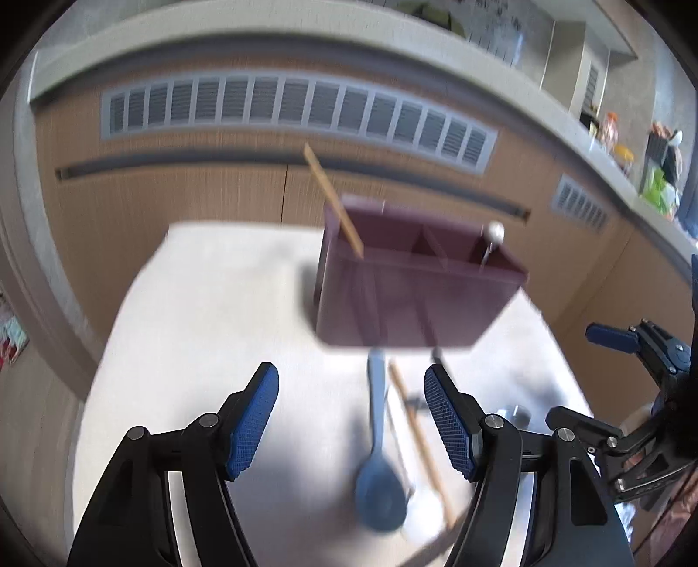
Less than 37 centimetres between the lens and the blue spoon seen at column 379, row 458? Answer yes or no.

Yes.

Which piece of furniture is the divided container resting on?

The divided container is resting on the white table.

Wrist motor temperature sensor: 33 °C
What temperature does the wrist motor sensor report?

The wrist motor sensor reports a temperature of 33 °C.

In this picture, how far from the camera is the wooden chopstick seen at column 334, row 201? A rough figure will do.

Approximately 21 centimetres.

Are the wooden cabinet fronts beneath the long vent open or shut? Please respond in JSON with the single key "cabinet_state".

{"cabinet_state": "shut"}

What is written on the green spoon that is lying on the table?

The spoon lying on the table is blue rather than green, and no writing is visible on it.

